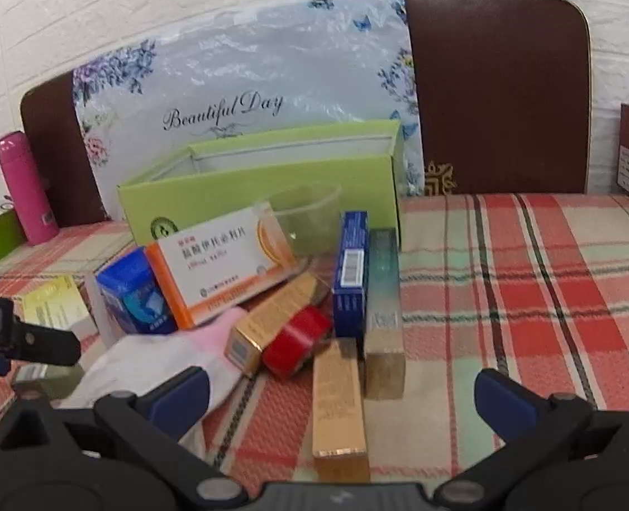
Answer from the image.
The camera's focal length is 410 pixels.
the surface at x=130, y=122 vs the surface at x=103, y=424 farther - the surface at x=130, y=122
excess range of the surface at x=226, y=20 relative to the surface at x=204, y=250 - 14.3 cm
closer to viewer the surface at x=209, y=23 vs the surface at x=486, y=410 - the surface at x=486, y=410
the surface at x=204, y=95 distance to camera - 48.9 cm
